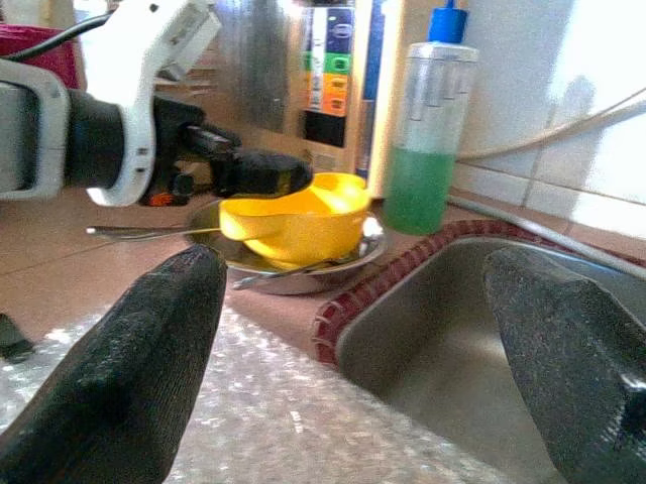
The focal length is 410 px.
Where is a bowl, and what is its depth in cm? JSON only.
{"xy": [310, 226], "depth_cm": 28.0}
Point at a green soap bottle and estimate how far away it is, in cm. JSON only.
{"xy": [440, 66], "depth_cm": 34.3}
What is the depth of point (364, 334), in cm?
30.8
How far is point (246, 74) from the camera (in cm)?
42.4
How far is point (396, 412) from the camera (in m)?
0.180
